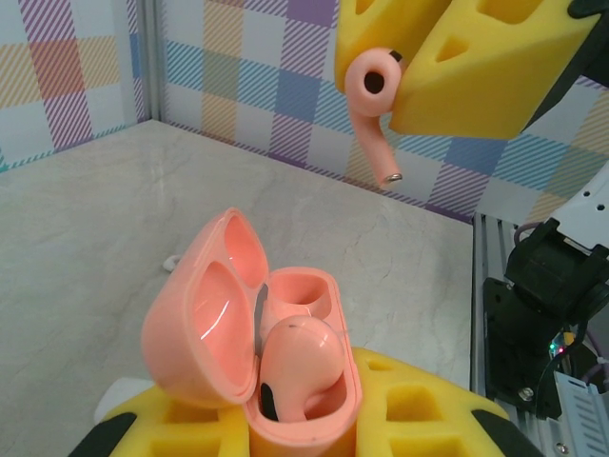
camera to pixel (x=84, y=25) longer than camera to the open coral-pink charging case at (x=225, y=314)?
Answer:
yes
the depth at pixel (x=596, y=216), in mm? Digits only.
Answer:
340
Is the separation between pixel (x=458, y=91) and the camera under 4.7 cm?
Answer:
no
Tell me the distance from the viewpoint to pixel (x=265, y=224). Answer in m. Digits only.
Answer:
0.566
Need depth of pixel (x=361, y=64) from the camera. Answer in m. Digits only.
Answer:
0.079
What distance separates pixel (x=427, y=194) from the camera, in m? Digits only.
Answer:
0.735
